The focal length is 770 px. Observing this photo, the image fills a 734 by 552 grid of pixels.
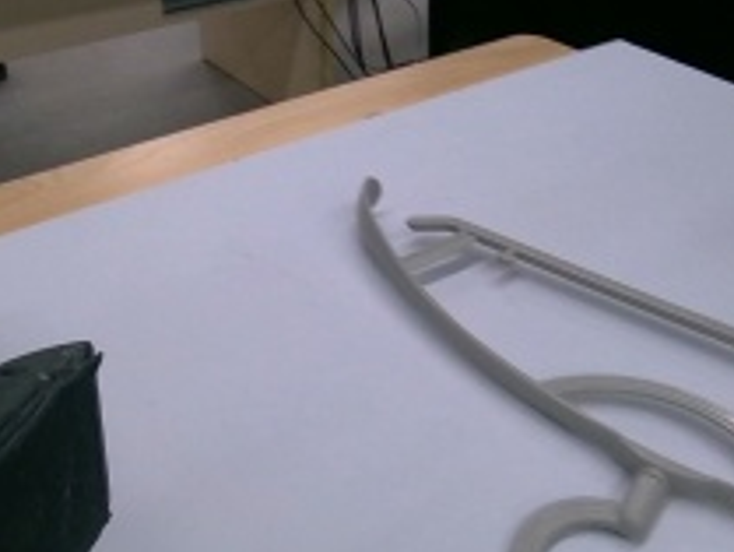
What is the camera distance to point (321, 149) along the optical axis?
513 mm

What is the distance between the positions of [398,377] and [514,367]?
0.170 ft

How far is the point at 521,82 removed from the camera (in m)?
0.617

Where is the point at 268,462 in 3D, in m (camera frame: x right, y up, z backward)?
(-0.040, -0.075, -0.303)

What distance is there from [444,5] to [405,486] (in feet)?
4.556

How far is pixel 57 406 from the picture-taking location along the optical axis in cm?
8.1

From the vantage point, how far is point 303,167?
496 mm

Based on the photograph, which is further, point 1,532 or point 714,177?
point 714,177

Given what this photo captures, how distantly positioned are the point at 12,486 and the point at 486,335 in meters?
0.313

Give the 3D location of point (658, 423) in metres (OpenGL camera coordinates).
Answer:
(0.125, -0.064, -0.325)

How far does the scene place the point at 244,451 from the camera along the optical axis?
1.002ft

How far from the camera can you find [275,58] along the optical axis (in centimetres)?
188.8

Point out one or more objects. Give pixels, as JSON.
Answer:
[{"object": "hanger", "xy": [588, 395]}]

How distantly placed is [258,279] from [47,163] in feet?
4.768

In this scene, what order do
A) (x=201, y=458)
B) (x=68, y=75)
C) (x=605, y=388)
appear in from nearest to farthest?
(x=201, y=458)
(x=605, y=388)
(x=68, y=75)

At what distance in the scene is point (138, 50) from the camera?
2.214 meters

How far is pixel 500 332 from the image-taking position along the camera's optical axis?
372mm

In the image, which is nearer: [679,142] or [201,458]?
[201,458]
